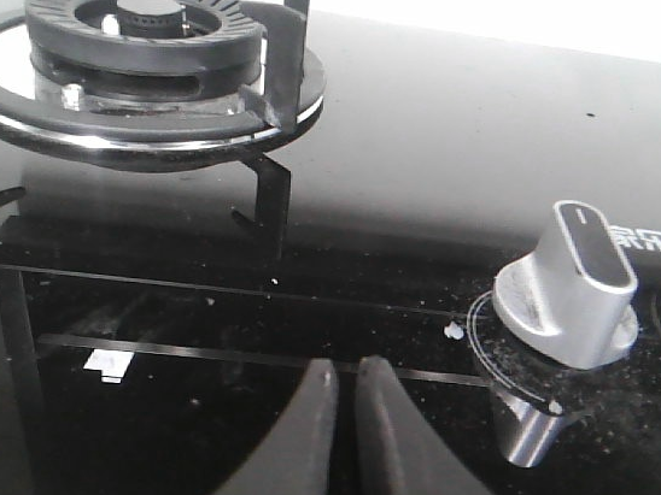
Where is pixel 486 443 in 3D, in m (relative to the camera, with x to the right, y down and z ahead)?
(0.040, 0.050, 0.153)

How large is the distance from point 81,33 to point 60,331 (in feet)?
0.50

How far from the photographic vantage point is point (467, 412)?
0.527 feet

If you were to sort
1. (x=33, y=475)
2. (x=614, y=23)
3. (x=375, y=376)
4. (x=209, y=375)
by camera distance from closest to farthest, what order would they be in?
(x=375, y=376) < (x=33, y=475) < (x=209, y=375) < (x=614, y=23)

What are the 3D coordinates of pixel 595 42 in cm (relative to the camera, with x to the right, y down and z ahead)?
(23.6, -18.3, 52.2)

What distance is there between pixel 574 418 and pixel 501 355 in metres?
0.03

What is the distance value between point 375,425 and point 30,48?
276 millimetres

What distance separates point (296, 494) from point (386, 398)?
0.03 m

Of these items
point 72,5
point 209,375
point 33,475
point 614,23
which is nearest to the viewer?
point 33,475

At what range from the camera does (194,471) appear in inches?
5.45

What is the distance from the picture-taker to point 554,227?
0.578 ft

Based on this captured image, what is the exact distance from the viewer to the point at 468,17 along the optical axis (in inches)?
21.80

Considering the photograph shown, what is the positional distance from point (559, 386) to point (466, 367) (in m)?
0.03

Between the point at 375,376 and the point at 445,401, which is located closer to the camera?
the point at 375,376

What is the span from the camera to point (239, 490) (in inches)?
2.65

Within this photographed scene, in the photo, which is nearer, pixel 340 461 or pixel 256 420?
pixel 340 461

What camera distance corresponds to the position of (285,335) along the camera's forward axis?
0.580ft

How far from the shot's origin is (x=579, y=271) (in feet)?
0.51

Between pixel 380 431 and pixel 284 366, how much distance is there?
0.09 meters

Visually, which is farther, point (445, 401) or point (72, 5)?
point (72, 5)

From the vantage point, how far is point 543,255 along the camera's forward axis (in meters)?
0.18

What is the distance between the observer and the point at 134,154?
24.8 cm

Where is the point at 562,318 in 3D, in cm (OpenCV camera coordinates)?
(6.3, 1.9, 16.2)
